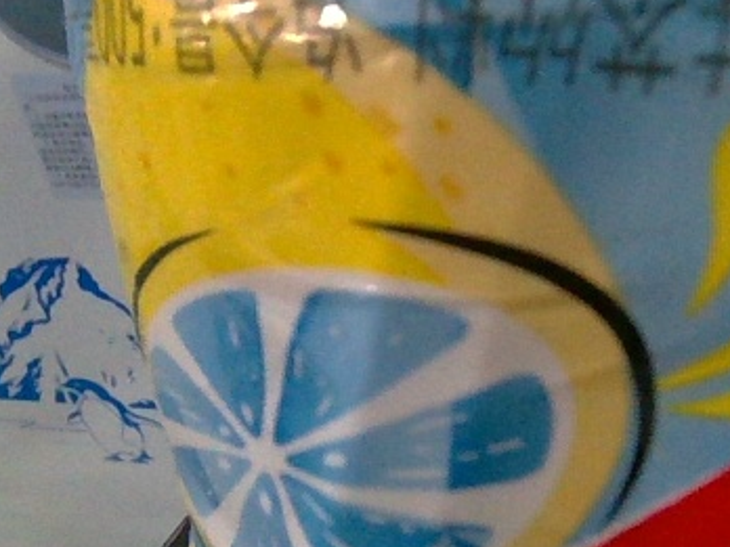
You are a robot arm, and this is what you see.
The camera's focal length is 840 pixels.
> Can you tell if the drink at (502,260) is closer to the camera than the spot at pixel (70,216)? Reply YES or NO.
YES
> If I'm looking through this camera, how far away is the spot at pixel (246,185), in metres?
0.061 m
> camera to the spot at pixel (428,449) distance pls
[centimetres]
6.1 cm
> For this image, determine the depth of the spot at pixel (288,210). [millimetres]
61 mm
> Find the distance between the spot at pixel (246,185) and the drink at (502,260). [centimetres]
1.9 cm
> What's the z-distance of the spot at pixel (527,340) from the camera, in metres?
0.060 m
